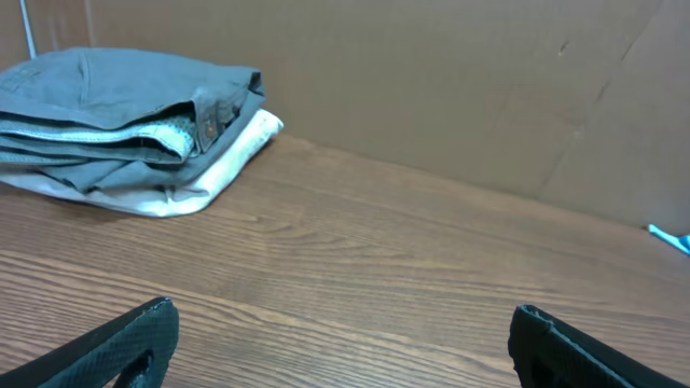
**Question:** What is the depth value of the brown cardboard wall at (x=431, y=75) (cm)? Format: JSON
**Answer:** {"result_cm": 54.8}

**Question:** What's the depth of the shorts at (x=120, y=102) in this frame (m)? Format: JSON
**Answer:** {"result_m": 0.338}

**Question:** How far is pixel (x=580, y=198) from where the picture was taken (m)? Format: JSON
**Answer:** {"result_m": 0.656}

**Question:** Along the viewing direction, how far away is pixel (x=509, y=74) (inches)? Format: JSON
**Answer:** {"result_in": 21.4}

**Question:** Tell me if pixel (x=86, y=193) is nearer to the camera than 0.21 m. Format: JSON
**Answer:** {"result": false}

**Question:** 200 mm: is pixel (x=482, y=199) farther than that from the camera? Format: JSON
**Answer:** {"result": true}

